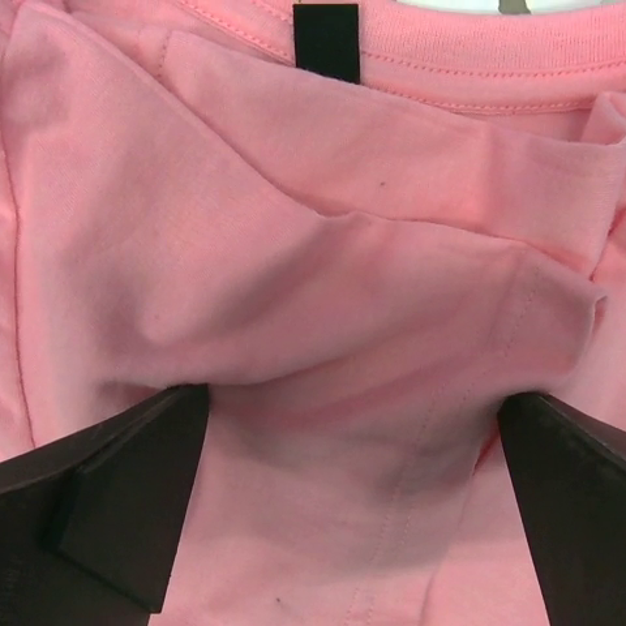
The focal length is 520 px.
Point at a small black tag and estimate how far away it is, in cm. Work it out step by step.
Location: (325, 26)
Edge pixels: (295, 43), (357, 43)
Size in pixels = 357 - 295 = 62 px
Actual size ≈ 1.5 cm
Distance = focal length × actual size / size in pixels = 520 × 1.5 / 62 = 12.6 cm
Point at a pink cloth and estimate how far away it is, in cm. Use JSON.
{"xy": [168, 208], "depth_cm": 12.4}
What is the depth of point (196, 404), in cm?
13.3
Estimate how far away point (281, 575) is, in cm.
16.5
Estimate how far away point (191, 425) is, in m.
0.130
